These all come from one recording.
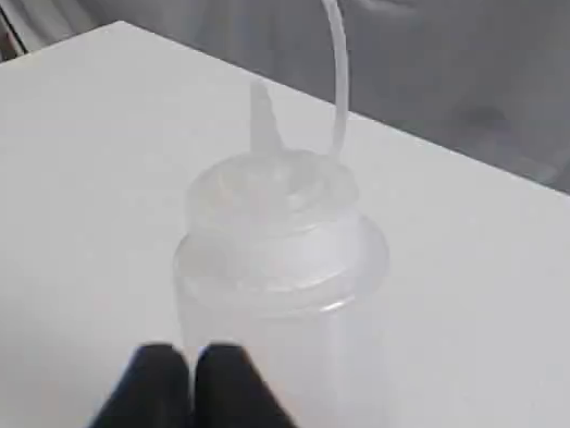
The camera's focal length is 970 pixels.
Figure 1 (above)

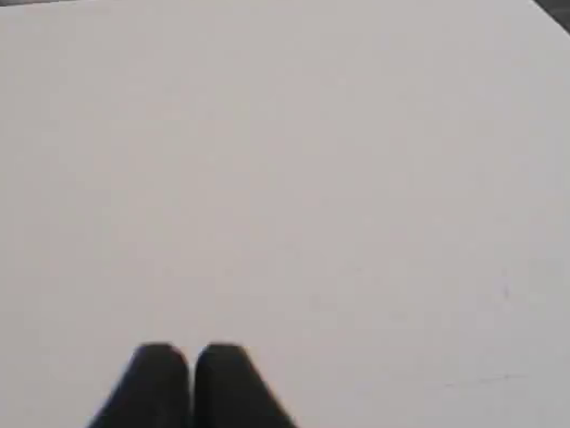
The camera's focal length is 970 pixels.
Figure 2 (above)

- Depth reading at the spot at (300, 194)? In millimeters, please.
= 481
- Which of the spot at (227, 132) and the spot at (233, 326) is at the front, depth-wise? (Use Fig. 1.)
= spot at (233, 326)
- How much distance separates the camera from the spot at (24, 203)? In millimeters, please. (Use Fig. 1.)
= 646
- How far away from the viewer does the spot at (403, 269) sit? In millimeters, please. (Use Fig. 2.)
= 437
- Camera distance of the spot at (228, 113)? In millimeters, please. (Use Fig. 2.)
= 547
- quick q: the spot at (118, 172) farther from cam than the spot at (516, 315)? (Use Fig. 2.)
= yes
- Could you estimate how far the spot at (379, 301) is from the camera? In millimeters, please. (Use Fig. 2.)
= 417
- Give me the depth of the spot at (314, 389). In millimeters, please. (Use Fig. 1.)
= 304
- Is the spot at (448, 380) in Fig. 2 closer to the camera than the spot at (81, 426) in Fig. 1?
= yes
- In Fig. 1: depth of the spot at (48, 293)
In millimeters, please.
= 553
